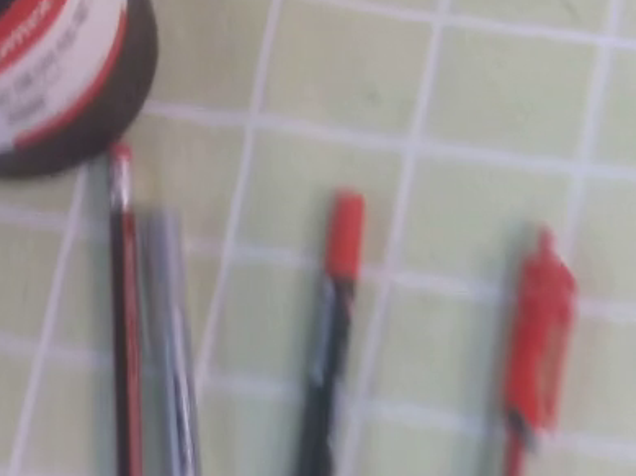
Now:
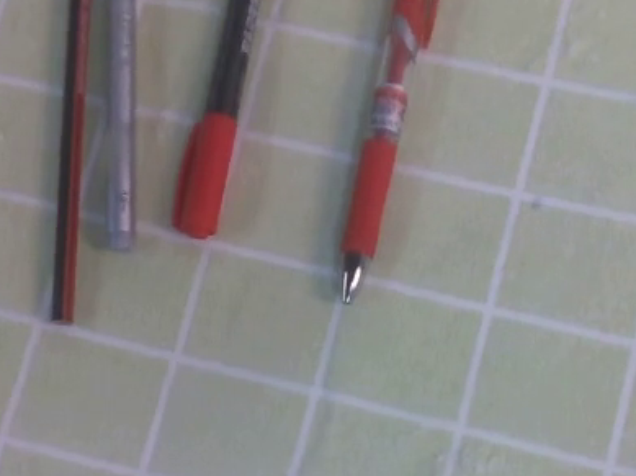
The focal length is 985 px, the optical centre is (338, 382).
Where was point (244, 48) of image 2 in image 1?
[329, 443]
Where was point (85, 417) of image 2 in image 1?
out of view
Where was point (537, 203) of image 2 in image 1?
out of view
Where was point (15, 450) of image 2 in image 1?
out of view
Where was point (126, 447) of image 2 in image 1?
out of view
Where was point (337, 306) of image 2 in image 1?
out of view
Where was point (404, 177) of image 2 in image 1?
out of view
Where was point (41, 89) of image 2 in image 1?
out of view
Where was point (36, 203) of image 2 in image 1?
out of view
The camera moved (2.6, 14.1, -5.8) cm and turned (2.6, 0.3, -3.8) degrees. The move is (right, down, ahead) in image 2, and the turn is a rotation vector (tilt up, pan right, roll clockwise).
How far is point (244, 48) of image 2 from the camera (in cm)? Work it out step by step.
In image 1: (329, 443)
Lens distortion: small
With the camera's turn undone = (329, 443) rotated by (-2.6, -0.3, 3.8) degrees = (318, 487)
Disparity in y = 487 - 48 = 439 px
Pixels from centre = 487 - 382 = 105 px
Depth = (focal length × move down - pixels from centre × move ahead) / disparity = (985 × 14.1 - 105 × (-5.8)) / 439 = (13888.5 - (-609)) / 439 = 14497.5 / 439 = 33.0 cm
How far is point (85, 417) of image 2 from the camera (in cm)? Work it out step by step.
In image 1: out of view, so can't triangulate
Depth by eye ≈ 32.3 cm
